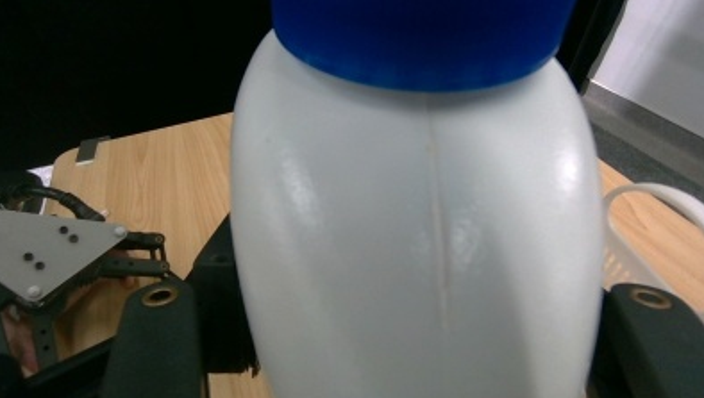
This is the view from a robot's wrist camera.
Between the bottle at (x=411, y=254) and the surface at (x=640, y=159), the distance is 166.8 cm.
Taking depth into account, the surface at (x=149, y=88) and the surface at (x=201, y=140) are 82.6 cm apart.
The camera sees the surface at (x=13, y=88) at a depth of 98.9 cm.
The estimated depth of the bottle at (x=411, y=254) from the camera is 5.7 cm.
Relative to the camera, the surface at (x=149, y=88) sits at a depth of 115.5 cm.
Seen from the camera, the surface at (x=695, y=159) lies at a depth of 132.9 cm.
The depth of the surface at (x=640, y=159) exceeds that of the surface at (x=218, y=281) by 130.7 cm.
In this image, the depth of the surface at (x=201, y=140) is roughly 49.3 cm.
